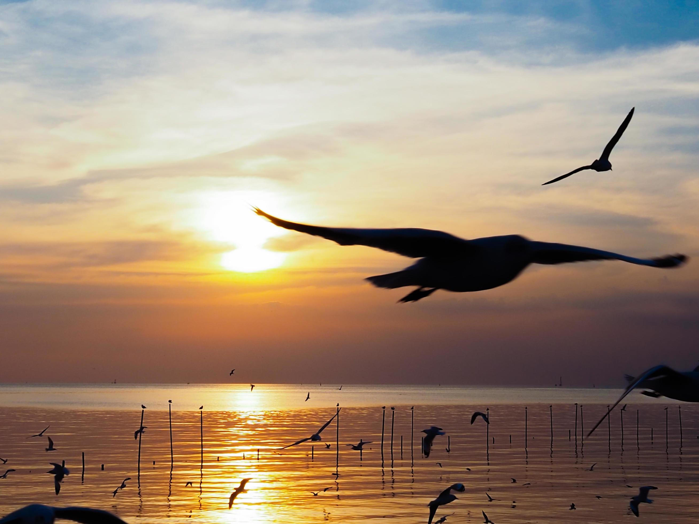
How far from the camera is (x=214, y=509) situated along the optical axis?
55.6 metres

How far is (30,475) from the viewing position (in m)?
69.6

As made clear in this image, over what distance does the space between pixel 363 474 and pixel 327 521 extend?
24.2m

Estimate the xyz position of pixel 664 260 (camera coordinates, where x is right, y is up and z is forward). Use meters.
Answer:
(3.58, 0.02, 8.77)

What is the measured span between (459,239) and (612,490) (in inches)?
2533

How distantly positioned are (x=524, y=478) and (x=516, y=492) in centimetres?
834

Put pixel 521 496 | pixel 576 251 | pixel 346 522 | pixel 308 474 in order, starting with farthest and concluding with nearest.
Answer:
pixel 308 474 > pixel 521 496 > pixel 346 522 > pixel 576 251

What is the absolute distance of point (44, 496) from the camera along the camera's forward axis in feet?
190

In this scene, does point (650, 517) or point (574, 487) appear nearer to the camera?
point (650, 517)

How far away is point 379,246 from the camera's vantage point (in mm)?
7207

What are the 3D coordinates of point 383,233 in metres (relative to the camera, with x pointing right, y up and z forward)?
(0.31, 0.26, 7.04)

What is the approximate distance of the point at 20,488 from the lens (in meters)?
61.8

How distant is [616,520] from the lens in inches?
2023

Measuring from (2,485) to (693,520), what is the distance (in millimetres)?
52417

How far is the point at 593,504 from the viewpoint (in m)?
57.7

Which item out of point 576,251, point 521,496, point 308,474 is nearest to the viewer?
point 576,251

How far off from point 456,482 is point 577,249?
64721mm

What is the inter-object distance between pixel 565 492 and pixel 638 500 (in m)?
33.8

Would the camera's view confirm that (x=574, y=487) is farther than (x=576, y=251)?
Yes

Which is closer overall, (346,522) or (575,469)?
(346,522)

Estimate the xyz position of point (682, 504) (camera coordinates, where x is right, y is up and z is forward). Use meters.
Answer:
(24.76, -18.04, 57.50)

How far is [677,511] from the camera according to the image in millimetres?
54567

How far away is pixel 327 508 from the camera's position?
54.9 m
